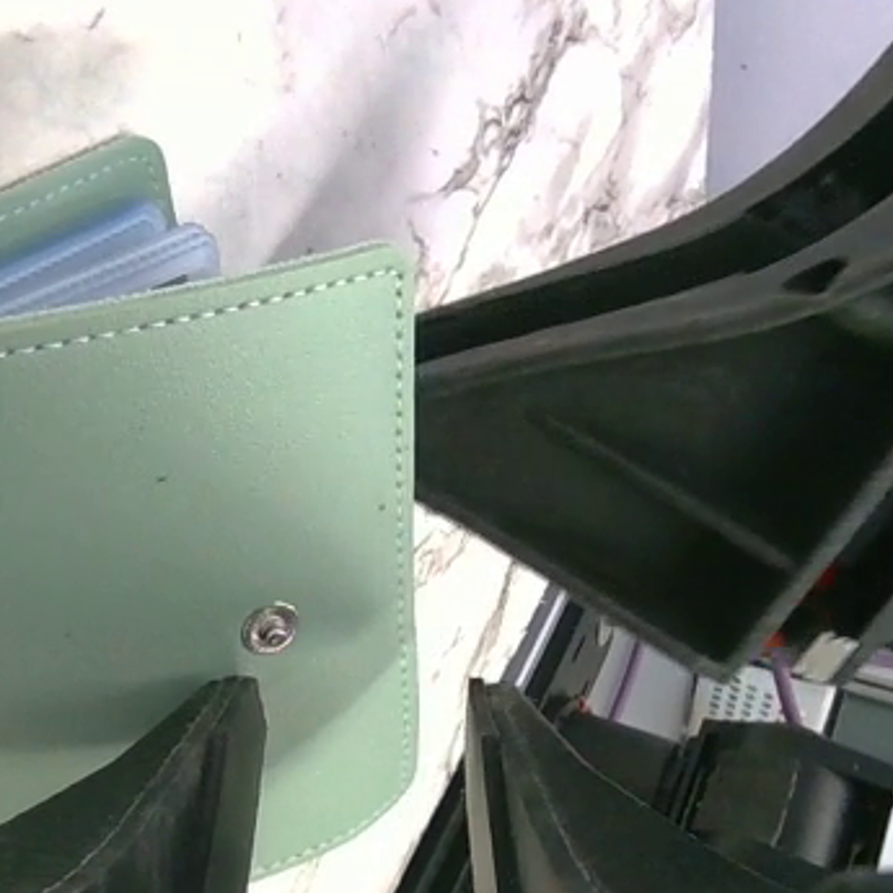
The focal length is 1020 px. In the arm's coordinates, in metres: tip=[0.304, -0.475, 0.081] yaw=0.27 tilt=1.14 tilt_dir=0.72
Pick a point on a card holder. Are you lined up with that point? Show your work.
Card holder: at (66, 516)
Spot straight below the gripper: (310, 690)
Gap right in the image: about -0.027 m
Gap up in the image: about 0.037 m
Image right, in the arm's axes = (cos(yaw), sin(yaw)) = (cos(0.27), sin(0.27)) = (0.964, 0.267)
Image up, in the arm's axes = (-sin(yaw), cos(yaw)) = (-0.267, 0.964)
Move = gap right * image right + gap up * image up = -0.027 * (0.964, 0.267) + 0.037 * (-0.267, 0.964) = (-0.036, 0.028) m
New position = tip + move = (0.304, -0.475) + (-0.036, 0.028) = (0.268, -0.447) m
Length of the move = sqrt((-0.036)^2 + 0.028^2) = 0.046 m
Lined up (within 0.02 m)? 0.046 >= 0.02, so no
